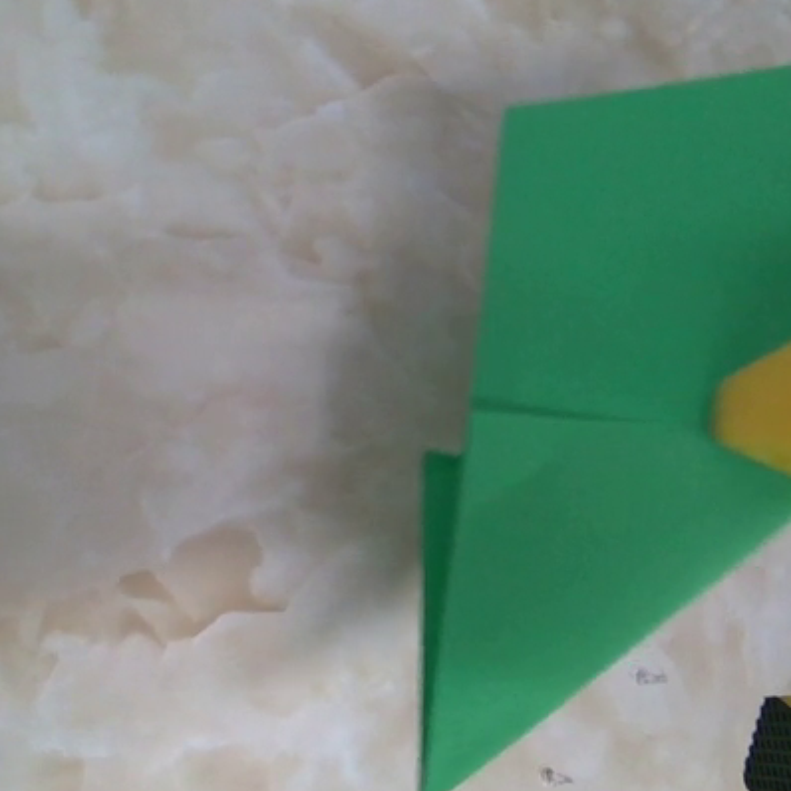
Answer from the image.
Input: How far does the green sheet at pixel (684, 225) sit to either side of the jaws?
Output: right by 3.2 inches
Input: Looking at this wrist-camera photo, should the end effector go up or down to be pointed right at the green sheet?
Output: up
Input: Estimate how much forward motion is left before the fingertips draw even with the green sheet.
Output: 5.2 inches
